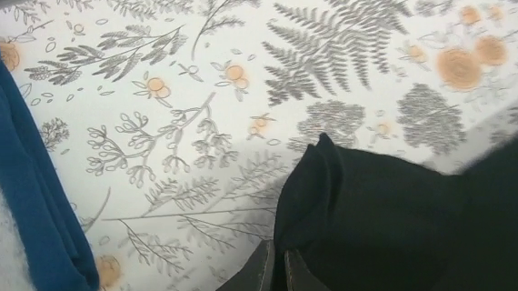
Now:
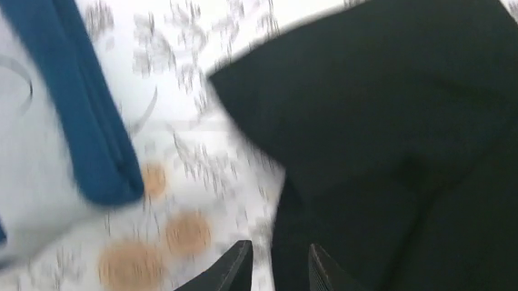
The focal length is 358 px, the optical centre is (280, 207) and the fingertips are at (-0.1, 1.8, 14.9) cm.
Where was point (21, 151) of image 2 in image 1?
out of view
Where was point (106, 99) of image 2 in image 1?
[62, 200]
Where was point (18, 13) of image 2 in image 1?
out of view
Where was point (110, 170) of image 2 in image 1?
[66, 266]
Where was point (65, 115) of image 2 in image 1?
[21, 218]
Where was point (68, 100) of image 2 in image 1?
[25, 204]
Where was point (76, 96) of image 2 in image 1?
[33, 199]
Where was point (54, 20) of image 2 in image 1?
[13, 136]
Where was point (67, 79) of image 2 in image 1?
[25, 185]
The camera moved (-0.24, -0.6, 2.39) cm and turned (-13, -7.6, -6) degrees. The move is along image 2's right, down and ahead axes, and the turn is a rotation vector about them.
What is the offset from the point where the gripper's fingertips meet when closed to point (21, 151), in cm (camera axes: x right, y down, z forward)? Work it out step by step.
Match in image 1: out of view, so can't triangulate
Depth by eye ≈ 17.8 cm
Right of the camera ≈ -13.1 cm
Down from the camera ≈ -2.8 cm
Offset = (right, down, depth) - fingertips = (-13.1, -2.8, 17.8) - (-0.1, 1.8, 14.9) = (-13.0, -4.6, 2.9) cm
Is that point where the fingertips would close? no
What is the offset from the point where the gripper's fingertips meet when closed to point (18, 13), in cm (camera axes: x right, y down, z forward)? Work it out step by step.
Match in image 1: out of view, so can't triangulate
Depth by eye ≈ 18.5 cm
Right of the camera ≈ -13.8 cm
Down from the camera ≈ -10.2 cm
Offset = (right, down, depth) - fingertips = (-13.8, -10.2, 18.5) - (-0.1, 1.8, 14.9) = (-13.7, -12.0, 3.6) cm
Is that point where the fingertips would close? no
